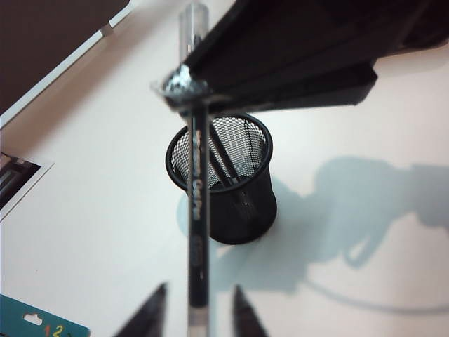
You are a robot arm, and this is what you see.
Describe the move, relative to the hand, that would put the fingertips at the pen at pixel (x=197, y=231). Use m.
left 0.003m, up 0.001m, forward 0.029m
